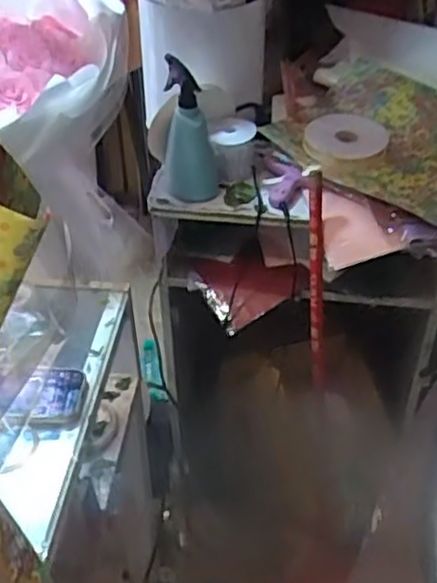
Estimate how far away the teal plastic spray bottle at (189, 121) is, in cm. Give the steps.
Opposite edges: (175, 56), (193, 203)
Actual size: about 24.8 cm
Apparent size = sqrt((193 - 175)^2 + (203 - 56)^2) = 148 px
Focal length: about 670 px
Distance from the camera = focal length * actual size / apparent size = 670 * 24.8 / 148 = 112.3 cm
